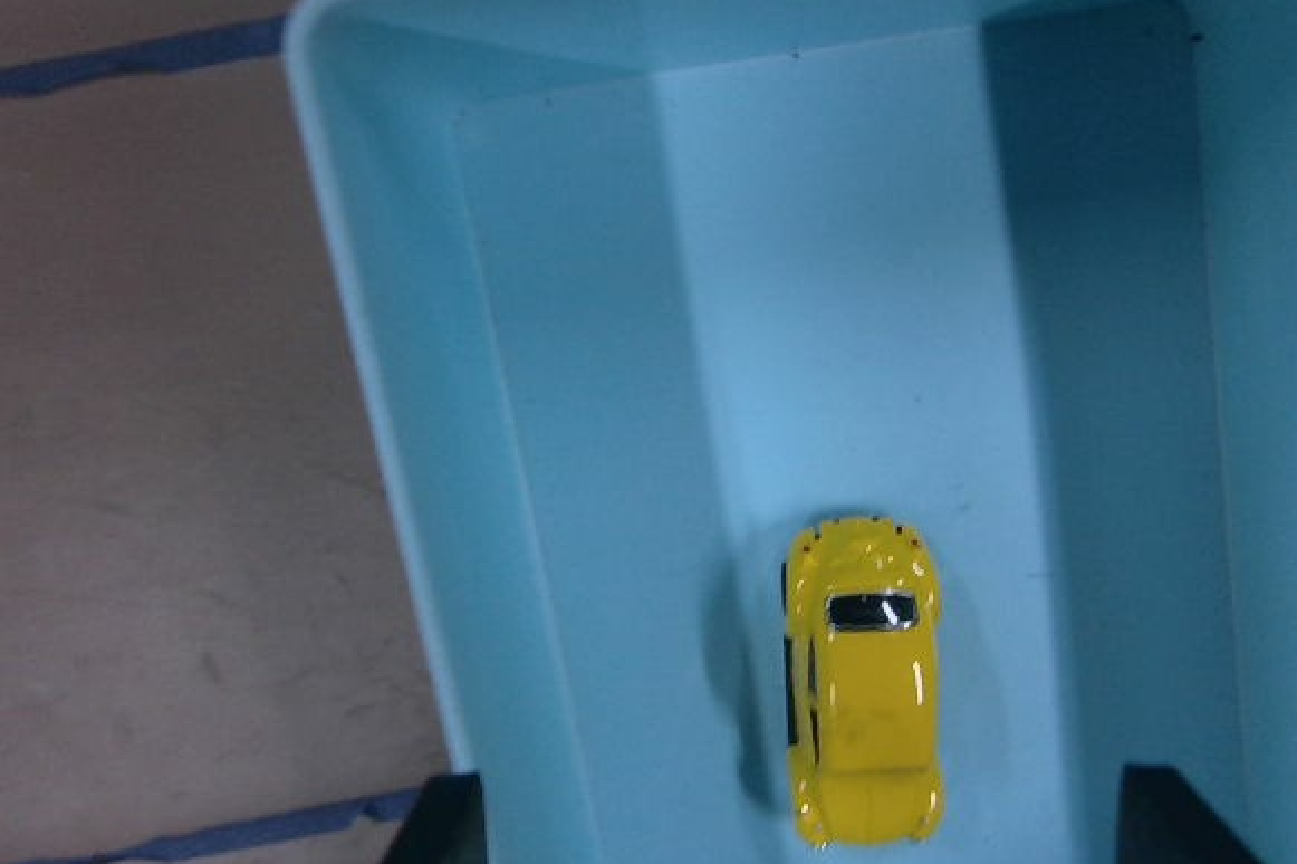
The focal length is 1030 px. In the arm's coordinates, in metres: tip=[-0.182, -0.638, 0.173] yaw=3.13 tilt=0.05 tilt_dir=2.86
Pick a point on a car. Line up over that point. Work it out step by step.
Car: at (860, 574)
Where the gripper would land: (735, 550)
Offset right in the picture ≈ 0.034 m
Offset up in the picture ≈ -0.001 m
Picture right, in the arm's axes = (cos(yaw), sin(yaw)) = (cos(3.13), sin(3.13)) = (-1.000, 0.012)
Picture up, in the arm's axes = (-sin(yaw), cos(yaw)) = (-0.012, -1.000)
Move = offset right · picture right + offset up · picture up = 0.034 · (-1.000, 0.012) + (-0.001) · (-0.012, -1.000) = (-0.034, 0.001) m
Goal = tip + move = (-0.182, -0.638) + (-0.034, 0.001) = (-0.216, -0.637) m
Distance to move = √((-0.034)² + 0.001²) = 0.034 m
Lined up to begin with (within 0.02 m)? 0.034 ≥ 0.02, so no
